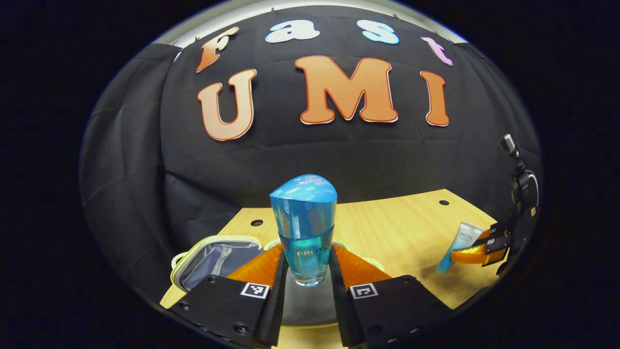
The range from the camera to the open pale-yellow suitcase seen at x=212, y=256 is 36 cm.
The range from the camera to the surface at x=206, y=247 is 38 cm.
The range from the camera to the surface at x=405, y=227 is 44 cm.
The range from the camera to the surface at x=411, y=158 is 58 cm.
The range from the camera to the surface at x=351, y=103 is 50 cm.
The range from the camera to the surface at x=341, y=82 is 47 cm.
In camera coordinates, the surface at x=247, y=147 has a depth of 60 cm.
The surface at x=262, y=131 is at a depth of 57 cm.
